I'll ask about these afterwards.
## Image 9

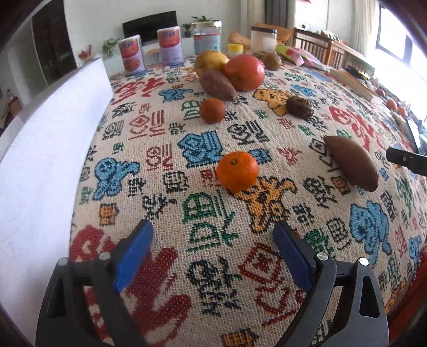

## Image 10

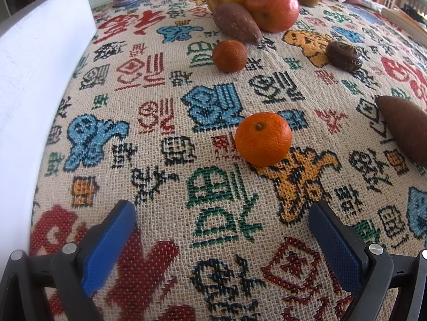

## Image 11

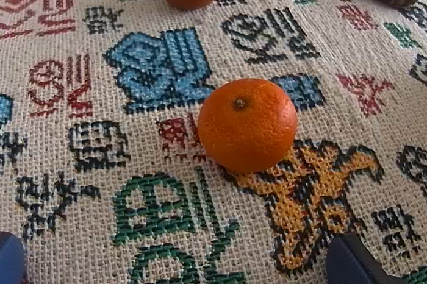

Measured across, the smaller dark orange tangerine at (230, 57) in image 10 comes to 0.030 m.
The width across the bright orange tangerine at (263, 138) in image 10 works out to 0.033 m.
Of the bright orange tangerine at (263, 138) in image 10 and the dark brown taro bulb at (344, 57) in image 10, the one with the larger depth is the dark brown taro bulb.
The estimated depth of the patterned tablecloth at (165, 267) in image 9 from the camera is 0.101 m.
